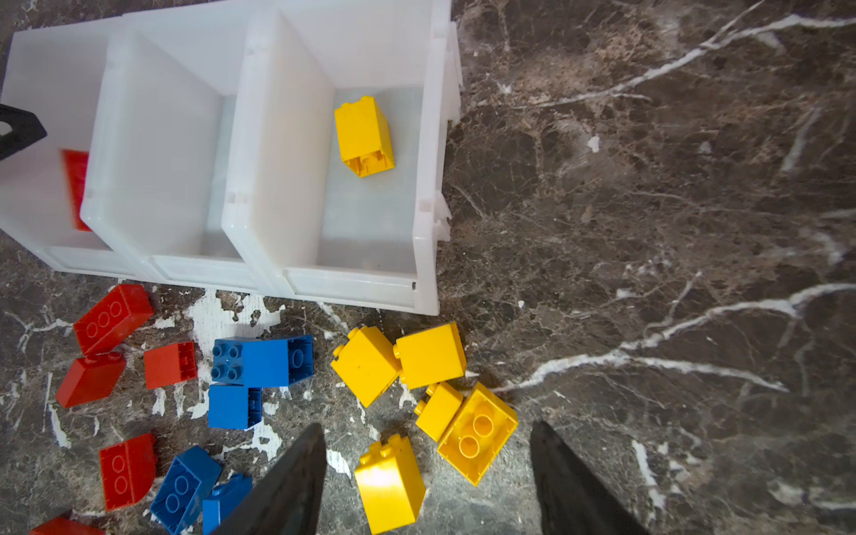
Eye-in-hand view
Which side should I shove the square blue lego at (x=233, y=402) from, left or right, so it slides out of the frame across the closer side edge? Answer: right
Looking from the camera, where would a wedge on the blue brick at (x=254, y=363) stop it from drifting sideways into the yellow brick at (x=388, y=476), right or left? Answer: right
To shrink the gap between the blue brick at (x=254, y=363) and the yellow brick at (x=388, y=476), which way in the picture should the blue brick at (x=254, y=363) be slid, left or right? Answer: right
If you stood where the camera is, facing the same way, which way, left or right, would you turn your head to look straight at the square blue lego at (x=233, y=402)? Answer: left
